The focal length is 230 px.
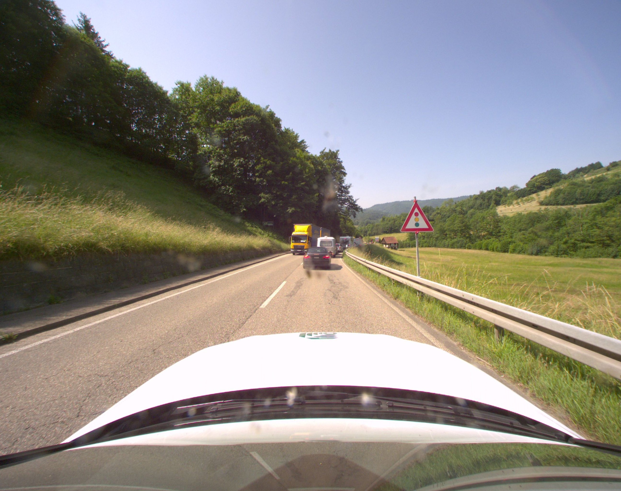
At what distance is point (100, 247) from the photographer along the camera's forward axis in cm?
733

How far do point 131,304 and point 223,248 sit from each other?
34.5 ft

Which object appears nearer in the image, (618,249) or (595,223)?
(618,249)

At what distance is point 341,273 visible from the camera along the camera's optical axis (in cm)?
1215

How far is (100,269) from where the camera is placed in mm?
7303

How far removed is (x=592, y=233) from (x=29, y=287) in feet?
356

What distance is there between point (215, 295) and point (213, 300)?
60 cm

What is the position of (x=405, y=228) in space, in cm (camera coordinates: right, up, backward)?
(221, 37, -567)

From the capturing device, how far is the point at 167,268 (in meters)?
10.4

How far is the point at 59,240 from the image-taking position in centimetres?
621

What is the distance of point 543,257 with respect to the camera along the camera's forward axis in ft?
227

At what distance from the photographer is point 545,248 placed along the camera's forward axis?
78.5m

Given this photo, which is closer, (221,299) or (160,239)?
(221,299)

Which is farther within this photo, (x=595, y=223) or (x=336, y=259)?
(x=595, y=223)

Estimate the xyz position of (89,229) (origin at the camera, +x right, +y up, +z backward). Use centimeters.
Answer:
(-733, 46, -754)

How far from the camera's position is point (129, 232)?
8882 millimetres

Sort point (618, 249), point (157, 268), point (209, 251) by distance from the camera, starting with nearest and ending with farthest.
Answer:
point (157, 268) → point (209, 251) → point (618, 249)

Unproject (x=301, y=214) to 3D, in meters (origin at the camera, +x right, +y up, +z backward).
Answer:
(-2.52, 5.49, -43.51)

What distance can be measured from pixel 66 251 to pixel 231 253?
1146 cm

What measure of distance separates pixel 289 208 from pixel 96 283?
35098 mm

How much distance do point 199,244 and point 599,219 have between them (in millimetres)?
106140

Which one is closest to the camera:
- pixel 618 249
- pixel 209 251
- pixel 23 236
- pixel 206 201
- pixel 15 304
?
pixel 15 304

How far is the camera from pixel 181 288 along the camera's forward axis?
8.33 metres
